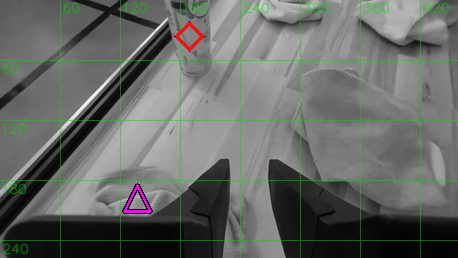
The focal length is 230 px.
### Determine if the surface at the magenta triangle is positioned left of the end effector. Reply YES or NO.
YES.

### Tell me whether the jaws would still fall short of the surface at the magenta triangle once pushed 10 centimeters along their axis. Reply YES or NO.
YES.

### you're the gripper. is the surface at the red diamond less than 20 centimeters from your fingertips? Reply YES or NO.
NO.

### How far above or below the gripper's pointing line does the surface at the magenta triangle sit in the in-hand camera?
Down 11.3 centimeters.

